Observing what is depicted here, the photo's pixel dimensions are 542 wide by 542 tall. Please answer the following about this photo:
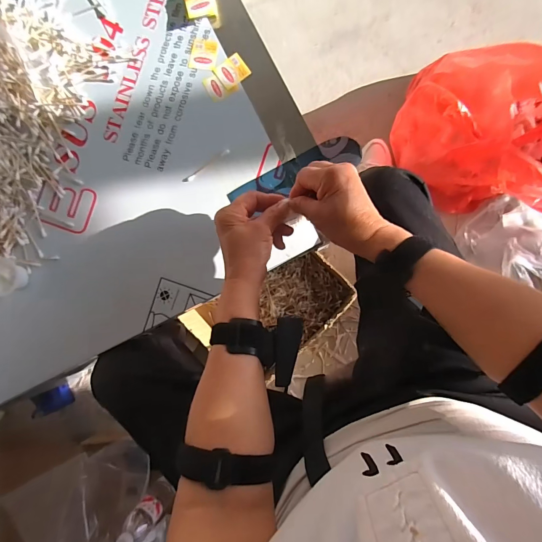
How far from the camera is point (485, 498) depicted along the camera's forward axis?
0.161 meters

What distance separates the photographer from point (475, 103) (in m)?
0.720

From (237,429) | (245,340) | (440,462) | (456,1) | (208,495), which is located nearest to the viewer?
(440,462)

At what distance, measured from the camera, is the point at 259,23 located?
967 mm

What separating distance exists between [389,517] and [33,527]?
107.4 centimetres

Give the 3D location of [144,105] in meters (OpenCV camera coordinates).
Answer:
(-0.189, -0.247, 0.492)

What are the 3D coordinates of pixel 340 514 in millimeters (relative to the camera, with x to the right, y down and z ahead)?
(40, 139, 188)

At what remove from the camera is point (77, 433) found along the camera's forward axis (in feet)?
3.079

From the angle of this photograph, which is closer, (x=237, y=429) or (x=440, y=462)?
(x=440, y=462)

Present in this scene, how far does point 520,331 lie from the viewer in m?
0.241

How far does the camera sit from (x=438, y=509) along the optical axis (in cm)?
16.1

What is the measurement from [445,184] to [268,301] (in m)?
0.489

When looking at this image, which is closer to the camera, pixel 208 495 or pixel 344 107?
pixel 208 495

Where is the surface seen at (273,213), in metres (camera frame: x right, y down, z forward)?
(0.003, -0.066, 0.373)

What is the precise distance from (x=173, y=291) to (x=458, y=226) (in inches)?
30.25

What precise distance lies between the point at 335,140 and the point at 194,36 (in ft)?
0.869

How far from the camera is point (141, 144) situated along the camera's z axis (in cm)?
49.2

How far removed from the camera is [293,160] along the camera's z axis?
47.0cm

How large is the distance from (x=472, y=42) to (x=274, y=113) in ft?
2.672

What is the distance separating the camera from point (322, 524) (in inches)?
7.43

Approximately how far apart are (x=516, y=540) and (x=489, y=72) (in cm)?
82.6

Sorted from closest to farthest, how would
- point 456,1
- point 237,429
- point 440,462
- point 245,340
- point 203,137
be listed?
point 440,462 → point 237,429 → point 245,340 → point 203,137 → point 456,1

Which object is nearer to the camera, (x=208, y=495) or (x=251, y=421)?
(x=208, y=495)
